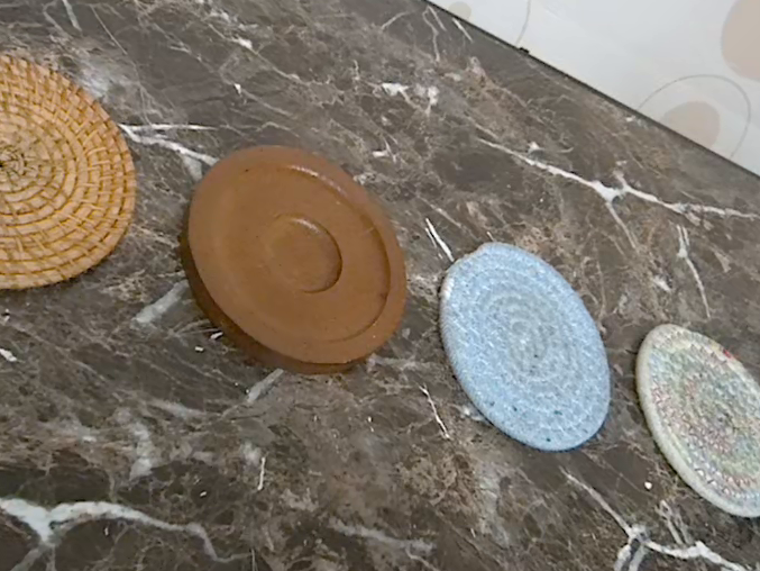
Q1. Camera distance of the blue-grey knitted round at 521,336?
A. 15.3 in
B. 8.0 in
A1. A

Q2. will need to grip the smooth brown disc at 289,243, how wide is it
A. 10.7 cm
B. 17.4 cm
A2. A

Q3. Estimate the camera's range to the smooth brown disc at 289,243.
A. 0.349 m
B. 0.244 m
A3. A

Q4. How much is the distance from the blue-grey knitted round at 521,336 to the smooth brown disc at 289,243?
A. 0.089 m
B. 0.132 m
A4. B

